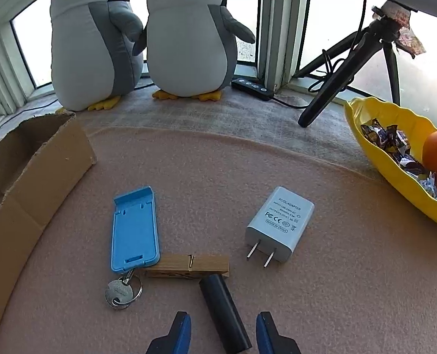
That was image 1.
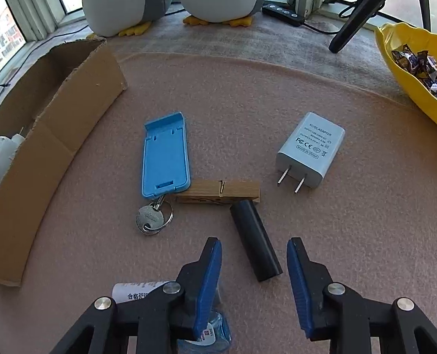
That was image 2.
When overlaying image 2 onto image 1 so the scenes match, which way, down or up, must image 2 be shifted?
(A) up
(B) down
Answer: (B)
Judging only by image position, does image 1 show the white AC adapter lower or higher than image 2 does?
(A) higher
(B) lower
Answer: (B)
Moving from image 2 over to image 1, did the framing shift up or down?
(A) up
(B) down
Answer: (A)
